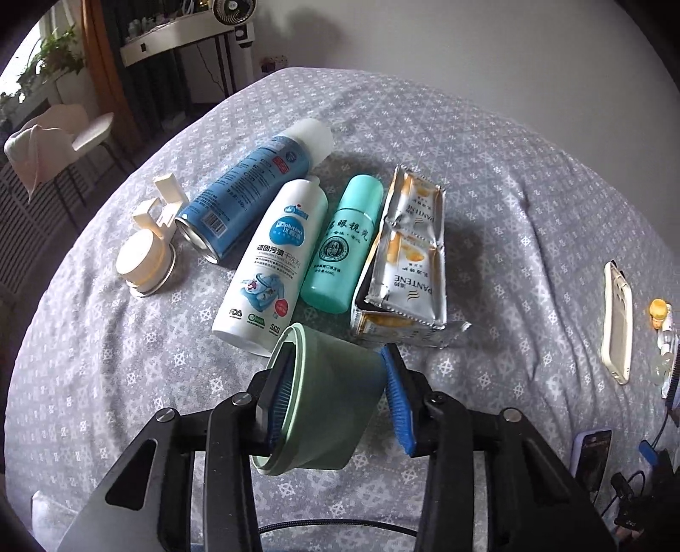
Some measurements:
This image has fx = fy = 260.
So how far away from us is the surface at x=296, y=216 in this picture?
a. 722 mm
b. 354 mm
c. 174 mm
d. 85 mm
c. 174 mm
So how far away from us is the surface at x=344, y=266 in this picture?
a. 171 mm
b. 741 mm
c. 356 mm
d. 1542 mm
a. 171 mm
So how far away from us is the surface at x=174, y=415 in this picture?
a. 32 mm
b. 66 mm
b. 66 mm
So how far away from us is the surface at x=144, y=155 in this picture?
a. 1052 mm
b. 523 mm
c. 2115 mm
a. 1052 mm
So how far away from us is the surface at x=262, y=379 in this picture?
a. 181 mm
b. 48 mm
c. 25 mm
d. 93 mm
d. 93 mm
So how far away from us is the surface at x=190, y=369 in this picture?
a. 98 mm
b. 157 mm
b. 157 mm
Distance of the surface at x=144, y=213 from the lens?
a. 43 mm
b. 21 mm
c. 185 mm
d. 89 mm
c. 185 mm
